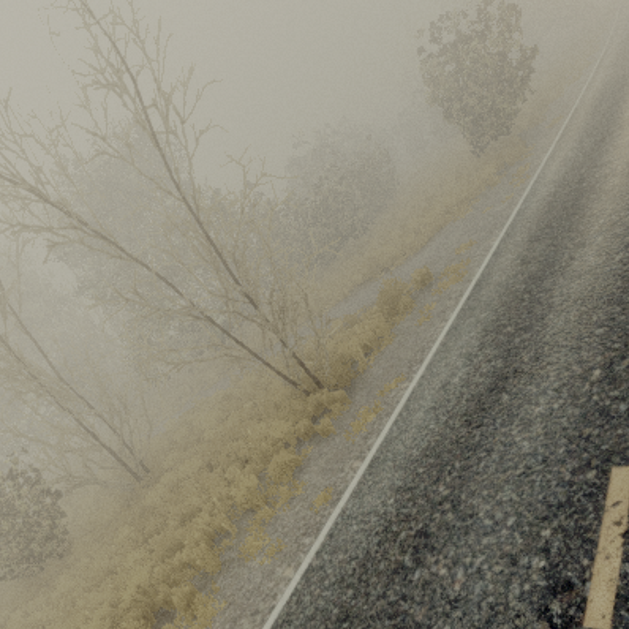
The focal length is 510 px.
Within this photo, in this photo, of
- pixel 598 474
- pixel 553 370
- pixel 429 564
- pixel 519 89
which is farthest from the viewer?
pixel 519 89

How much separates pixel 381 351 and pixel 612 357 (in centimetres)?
611

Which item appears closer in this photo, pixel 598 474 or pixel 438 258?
pixel 598 474

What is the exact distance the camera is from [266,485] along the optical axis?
9367 mm

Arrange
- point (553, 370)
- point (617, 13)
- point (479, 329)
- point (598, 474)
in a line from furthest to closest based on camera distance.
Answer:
1. point (617, 13)
2. point (479, 329)
3. point (553, 370)
4. point (598, 474)

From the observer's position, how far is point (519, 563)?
418cm

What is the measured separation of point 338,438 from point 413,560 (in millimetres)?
4175

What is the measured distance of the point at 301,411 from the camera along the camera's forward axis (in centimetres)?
1060

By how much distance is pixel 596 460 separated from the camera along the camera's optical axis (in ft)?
15.2

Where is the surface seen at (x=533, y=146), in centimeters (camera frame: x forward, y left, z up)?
(1985, -808, 616)

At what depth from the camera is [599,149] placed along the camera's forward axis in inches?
518

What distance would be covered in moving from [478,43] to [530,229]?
41.5 ft

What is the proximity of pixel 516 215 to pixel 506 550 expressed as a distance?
10540mm

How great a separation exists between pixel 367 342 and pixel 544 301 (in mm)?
4728

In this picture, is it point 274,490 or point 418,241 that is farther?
point 418,241

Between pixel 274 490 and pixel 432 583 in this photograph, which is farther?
pixel 274 490

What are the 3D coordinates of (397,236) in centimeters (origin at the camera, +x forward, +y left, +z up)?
(2136, -336, 313)

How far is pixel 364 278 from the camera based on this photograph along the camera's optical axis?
67.3 feet

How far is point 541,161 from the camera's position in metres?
17.0

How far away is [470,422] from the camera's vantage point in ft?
21.2

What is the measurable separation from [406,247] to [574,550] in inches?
618

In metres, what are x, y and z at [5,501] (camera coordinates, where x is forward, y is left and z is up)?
(13.32, 8.65, -5.26)
